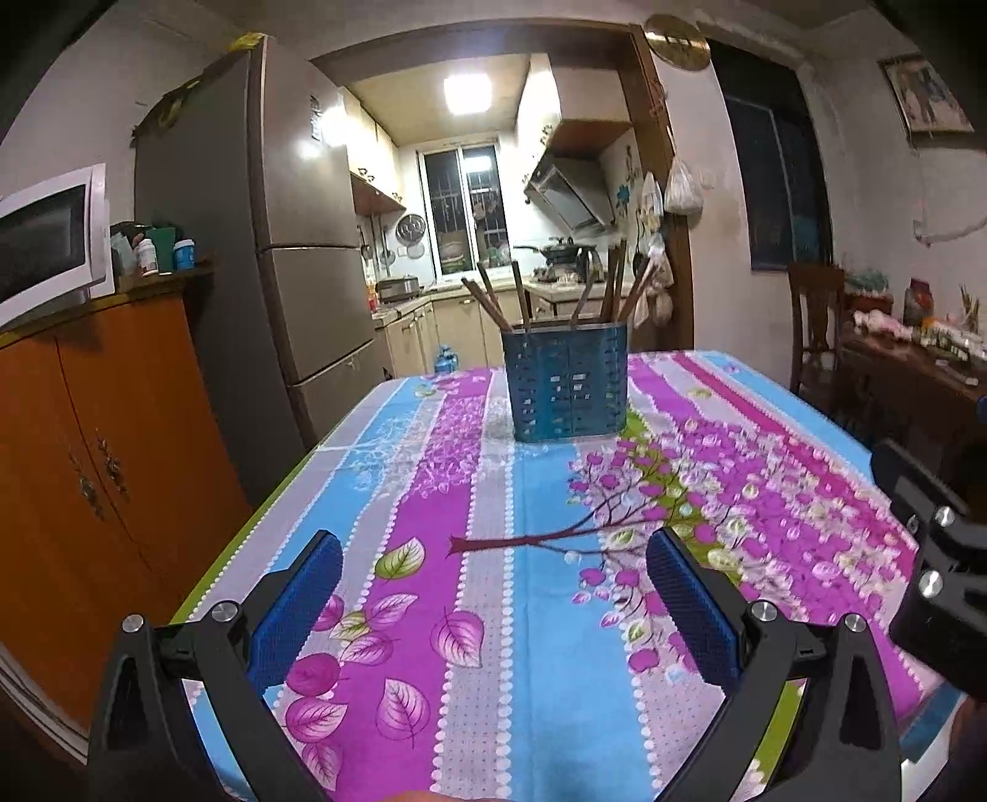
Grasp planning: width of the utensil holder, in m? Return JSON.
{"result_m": 0.148}
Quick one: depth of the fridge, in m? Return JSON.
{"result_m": 0.762}
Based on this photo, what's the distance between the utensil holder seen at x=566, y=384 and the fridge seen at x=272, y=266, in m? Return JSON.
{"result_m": 0.777}
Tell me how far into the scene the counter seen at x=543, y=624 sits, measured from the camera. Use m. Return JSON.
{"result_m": 0.236}
